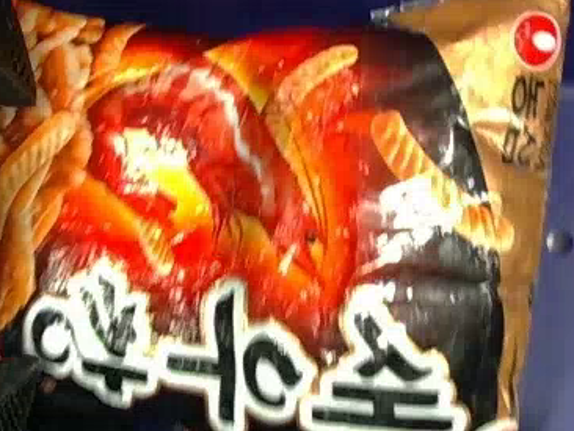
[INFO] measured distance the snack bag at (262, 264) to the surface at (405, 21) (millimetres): 87
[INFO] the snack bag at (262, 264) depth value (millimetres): 187
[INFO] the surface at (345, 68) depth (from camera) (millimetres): 189
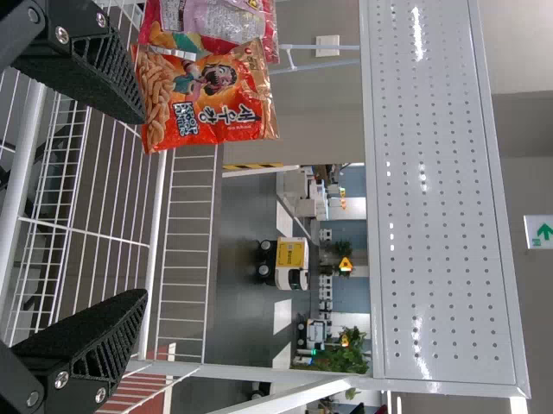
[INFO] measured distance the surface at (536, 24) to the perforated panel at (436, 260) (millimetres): 1710
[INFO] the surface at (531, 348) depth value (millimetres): 2058
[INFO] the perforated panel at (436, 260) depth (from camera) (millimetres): 475
